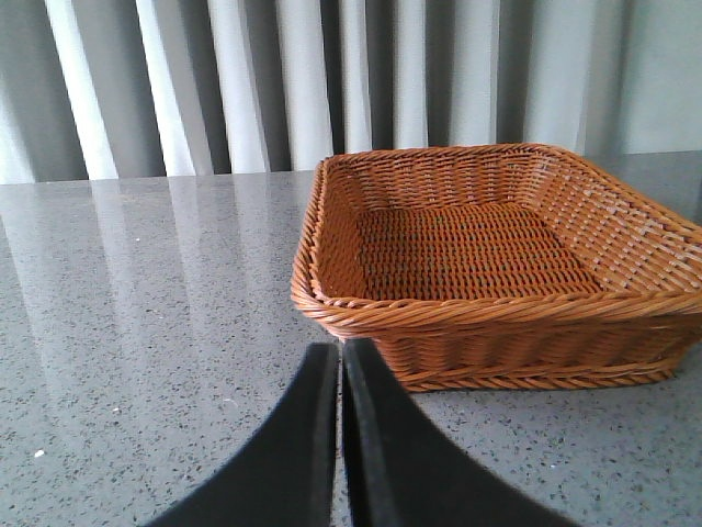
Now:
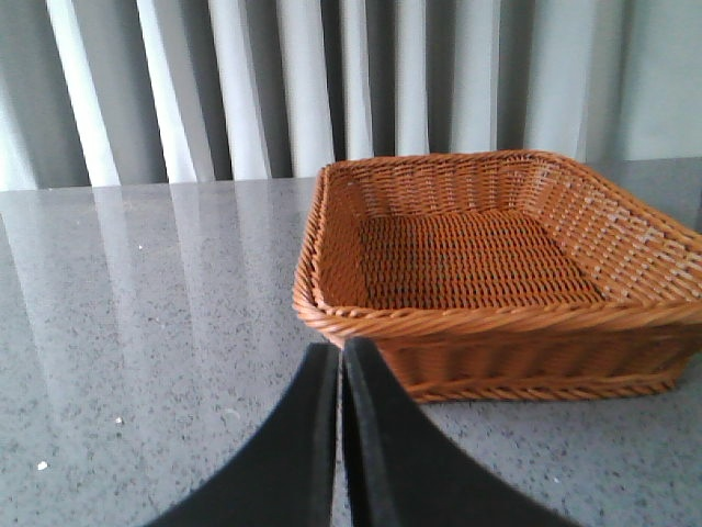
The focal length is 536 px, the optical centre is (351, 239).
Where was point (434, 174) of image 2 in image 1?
[433, 167]
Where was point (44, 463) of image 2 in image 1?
[41, 451]
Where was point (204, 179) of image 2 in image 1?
[202, 172]
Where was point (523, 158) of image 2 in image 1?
[523, 151]
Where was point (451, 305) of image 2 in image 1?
[449, 296]
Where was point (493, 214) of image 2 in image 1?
[492, 207]
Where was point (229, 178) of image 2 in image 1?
[228, 171]
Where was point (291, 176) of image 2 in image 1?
[289, 169]
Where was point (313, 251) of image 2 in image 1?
[311, 243]
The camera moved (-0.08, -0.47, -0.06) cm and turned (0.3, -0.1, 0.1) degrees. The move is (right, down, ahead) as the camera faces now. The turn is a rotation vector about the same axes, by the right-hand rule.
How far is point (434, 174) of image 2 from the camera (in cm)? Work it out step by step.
Match in image 1: (433, 167)
Lens distortion: small
Corrected for the turn = (433, 167) rotated by (-0.3, 0.1, -0.1) degrees = (434, 170)
Parallax in y = 170 - 174 = -4 px, too small to triangulate
Estimated depth ≈ 55.0 cm
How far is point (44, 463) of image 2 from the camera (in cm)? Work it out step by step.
Match in image 1: (41, 451)
Lens distortion: small
Corrected for the turn = (41, 451) rotated by (-0.3, 0.1, -0.1) degrees = (42, 455)
Parallax in y = 455 - 463 = -8 px, too small to triangulate
Estimated depth ≈ 27.6 cm
